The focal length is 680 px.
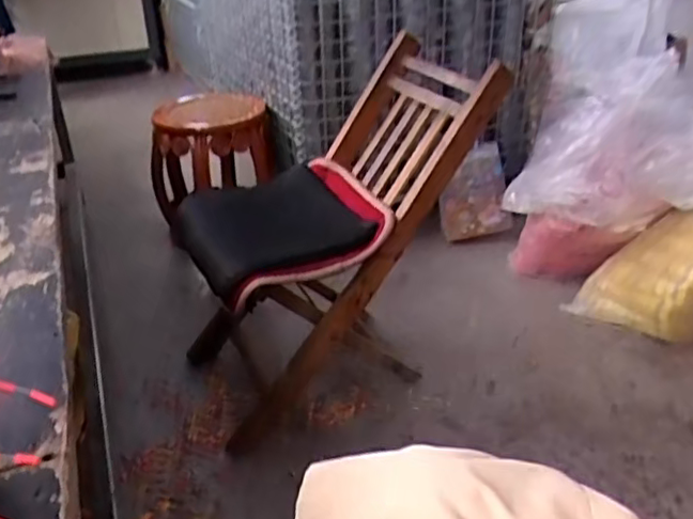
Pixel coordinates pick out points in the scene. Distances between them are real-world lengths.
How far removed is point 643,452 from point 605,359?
30.1 centimetres

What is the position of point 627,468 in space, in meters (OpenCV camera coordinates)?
(0.470, 0.351, 1.161)

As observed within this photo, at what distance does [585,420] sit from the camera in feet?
4.163

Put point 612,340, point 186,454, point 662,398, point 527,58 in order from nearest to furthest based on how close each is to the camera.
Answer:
point 186,454
point 662,398
point 612,340
point 527,58

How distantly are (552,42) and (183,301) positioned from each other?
3.955 ft

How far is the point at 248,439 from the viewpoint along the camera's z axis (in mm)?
1209

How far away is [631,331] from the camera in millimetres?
1498

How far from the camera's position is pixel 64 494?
0.483m

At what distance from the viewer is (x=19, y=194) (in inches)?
37.77

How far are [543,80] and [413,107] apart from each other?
640mm

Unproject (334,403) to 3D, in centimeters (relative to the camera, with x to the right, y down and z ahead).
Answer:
(-2.4, 27.9, 132.1)

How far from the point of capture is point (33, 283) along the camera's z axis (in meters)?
0.740

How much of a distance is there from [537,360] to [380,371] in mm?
350

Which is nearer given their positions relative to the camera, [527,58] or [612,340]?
[612,340]

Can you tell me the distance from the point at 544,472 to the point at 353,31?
4.008 feet

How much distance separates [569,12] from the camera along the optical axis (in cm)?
180.2

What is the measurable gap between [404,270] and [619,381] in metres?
0.548

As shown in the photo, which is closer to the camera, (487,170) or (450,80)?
(450,80)

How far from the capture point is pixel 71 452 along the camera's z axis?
52.4cm

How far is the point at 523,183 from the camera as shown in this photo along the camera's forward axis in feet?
4.952

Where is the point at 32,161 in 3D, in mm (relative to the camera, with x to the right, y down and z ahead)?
(-492, -154, 1046)

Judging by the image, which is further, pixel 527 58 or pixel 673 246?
pixel 527 58

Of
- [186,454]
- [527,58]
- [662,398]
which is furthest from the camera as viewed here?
[527,58]
